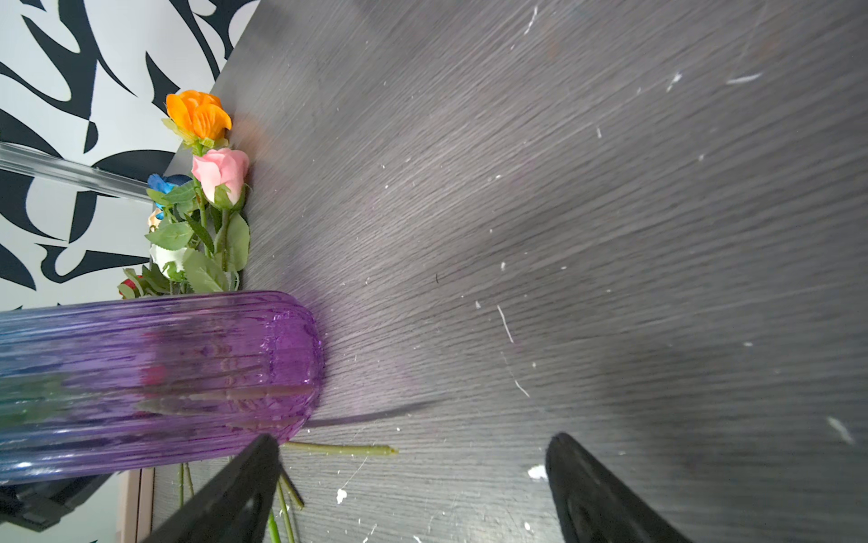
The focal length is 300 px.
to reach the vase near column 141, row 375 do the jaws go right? no
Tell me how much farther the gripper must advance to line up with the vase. 6.0 centimeters
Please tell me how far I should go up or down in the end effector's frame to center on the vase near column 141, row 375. down 2.8 centimeters
